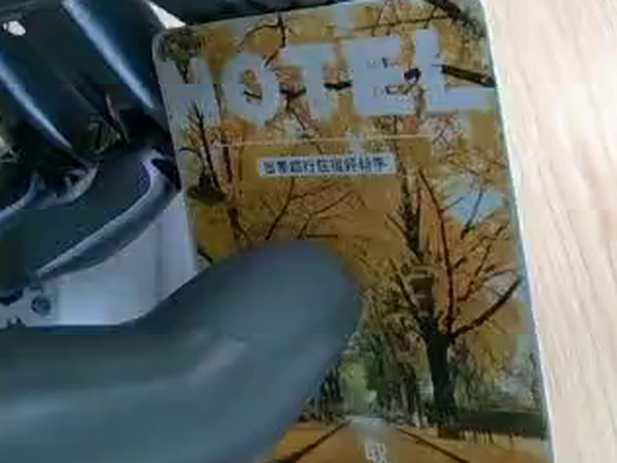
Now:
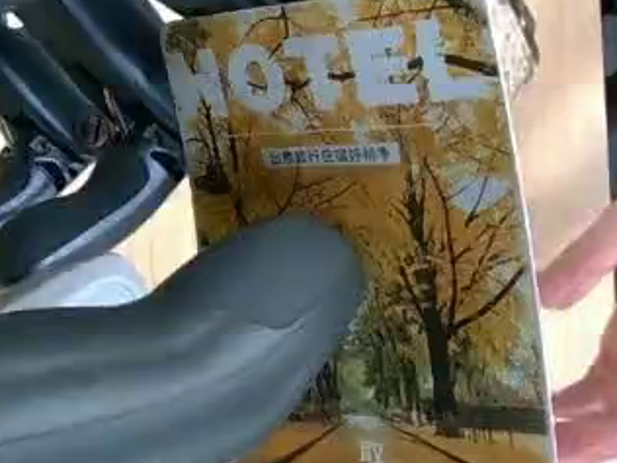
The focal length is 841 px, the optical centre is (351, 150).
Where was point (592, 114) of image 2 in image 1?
out of view
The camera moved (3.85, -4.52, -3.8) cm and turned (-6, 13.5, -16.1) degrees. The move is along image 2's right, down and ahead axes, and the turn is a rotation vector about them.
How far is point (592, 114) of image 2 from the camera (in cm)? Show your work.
In image 1: out of view, so can't triangulate
Estimated depth ≈ 46.5 cm
